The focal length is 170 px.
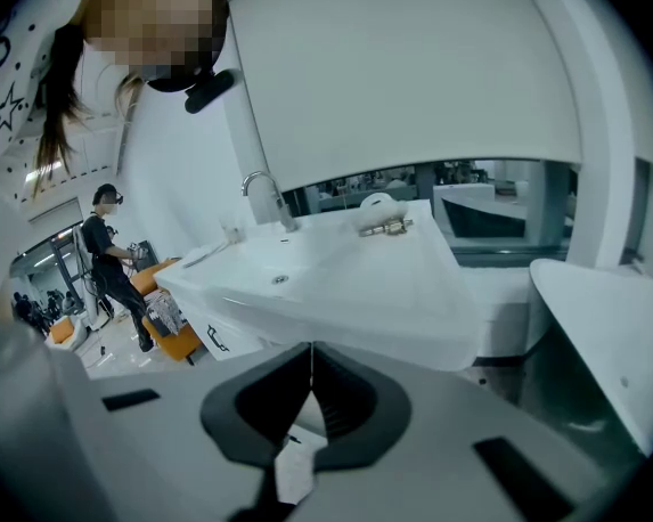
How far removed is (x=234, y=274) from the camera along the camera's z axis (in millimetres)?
636

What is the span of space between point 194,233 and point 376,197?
55.79 inches

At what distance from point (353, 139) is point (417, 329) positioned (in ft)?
2.45

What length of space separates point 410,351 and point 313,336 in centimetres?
10.8

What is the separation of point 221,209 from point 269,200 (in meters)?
0.31

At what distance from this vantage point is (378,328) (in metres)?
0.16

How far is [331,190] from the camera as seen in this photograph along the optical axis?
137.6cm

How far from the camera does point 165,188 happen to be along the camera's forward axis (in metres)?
1.10

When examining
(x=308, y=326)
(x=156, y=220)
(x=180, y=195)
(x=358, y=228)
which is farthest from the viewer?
(x=156, y=220)

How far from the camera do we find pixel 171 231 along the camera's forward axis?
1.41m

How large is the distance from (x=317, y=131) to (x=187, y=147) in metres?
0.87

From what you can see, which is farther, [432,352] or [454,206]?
[454,206]

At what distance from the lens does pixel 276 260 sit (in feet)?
2.19

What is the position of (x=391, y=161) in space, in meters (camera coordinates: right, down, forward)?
(0.269, -0.402, 0.615)

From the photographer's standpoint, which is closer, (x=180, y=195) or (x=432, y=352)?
(x=432, y=352)

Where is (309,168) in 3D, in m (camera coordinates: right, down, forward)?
(-0.079, -0.452, 0.761)

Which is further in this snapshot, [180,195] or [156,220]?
[156,220]

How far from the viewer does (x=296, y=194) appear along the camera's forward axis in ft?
3.57

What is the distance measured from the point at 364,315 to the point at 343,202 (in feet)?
4.36

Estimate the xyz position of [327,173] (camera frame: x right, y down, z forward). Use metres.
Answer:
(0.009, -0.408, 0.743)

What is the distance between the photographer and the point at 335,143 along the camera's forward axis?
2.156ft

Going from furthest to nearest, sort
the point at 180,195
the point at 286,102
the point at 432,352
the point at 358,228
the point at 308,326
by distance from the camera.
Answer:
the point at 180,195
the point at 286,102
the point at 358,228
the point at 308,326
the point at 432,352

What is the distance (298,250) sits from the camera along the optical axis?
0.61 metres
